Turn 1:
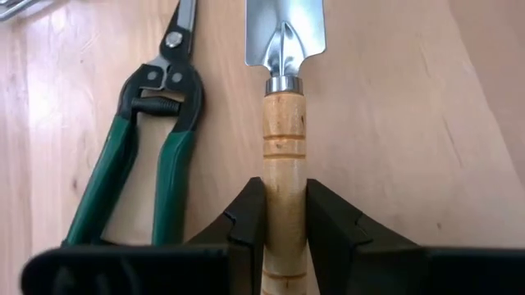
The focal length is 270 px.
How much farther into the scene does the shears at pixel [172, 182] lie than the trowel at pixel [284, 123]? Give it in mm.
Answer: 26 mm
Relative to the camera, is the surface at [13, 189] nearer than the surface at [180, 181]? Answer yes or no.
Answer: No
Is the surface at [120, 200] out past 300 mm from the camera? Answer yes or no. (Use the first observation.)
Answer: No
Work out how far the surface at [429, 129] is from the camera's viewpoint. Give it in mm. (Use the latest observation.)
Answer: 112 mm
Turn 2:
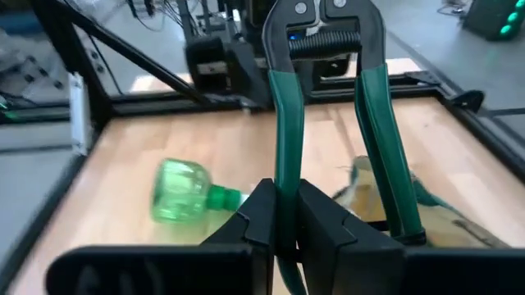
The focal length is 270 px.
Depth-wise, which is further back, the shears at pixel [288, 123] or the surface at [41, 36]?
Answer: The surface at [41, 36]
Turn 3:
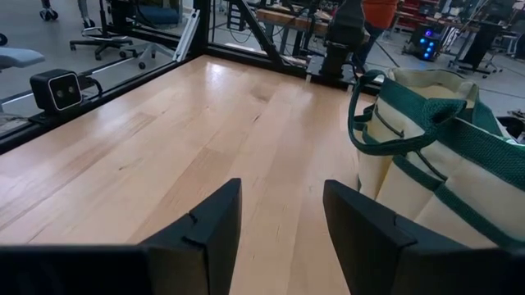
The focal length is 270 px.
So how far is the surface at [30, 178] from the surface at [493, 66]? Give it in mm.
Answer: 6613 mm
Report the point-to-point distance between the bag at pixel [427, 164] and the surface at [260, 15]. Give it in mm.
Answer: 1872 mm
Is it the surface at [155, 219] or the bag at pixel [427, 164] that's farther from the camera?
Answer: The surface at [155, 219]
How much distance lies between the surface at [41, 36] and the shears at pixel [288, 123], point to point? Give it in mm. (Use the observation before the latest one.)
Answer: 2957 mm
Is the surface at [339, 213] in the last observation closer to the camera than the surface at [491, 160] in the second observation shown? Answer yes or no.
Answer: Yes
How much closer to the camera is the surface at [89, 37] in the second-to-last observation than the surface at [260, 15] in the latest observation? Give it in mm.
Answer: 1331 mm
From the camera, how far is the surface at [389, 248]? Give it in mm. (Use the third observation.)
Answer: 63 mm
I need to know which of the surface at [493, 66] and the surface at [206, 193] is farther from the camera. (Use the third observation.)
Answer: The surface at [493, 66]
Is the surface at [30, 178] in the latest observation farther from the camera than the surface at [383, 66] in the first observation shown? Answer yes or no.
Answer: Yes
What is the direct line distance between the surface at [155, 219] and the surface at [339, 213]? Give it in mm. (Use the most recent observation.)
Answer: 208 mm
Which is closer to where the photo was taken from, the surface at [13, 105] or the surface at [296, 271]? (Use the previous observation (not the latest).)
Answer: The surface at [296, 271]
